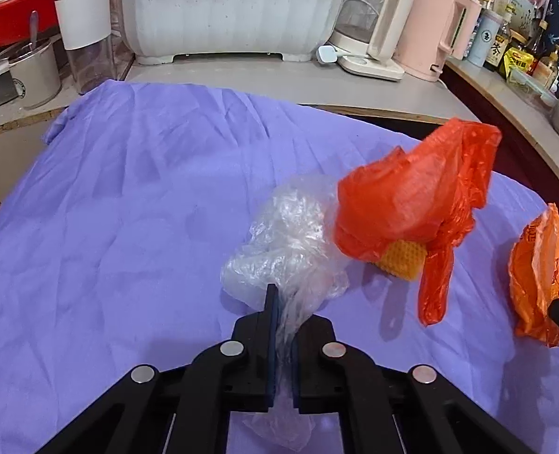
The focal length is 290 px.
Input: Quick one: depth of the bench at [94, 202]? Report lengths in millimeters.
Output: 195 millimeters, roughly.
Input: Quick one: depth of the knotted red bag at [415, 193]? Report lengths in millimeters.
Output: 105 millimeters, roughly.
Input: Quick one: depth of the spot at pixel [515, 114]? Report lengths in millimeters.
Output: 444 millimeters, roughly.
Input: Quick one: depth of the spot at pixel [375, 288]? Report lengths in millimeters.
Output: 197 millimeters, roughly.
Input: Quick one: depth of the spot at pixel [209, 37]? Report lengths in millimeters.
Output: 386 millimeters, roughly.
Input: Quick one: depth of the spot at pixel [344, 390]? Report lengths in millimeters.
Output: 65 millimeters, roughly.
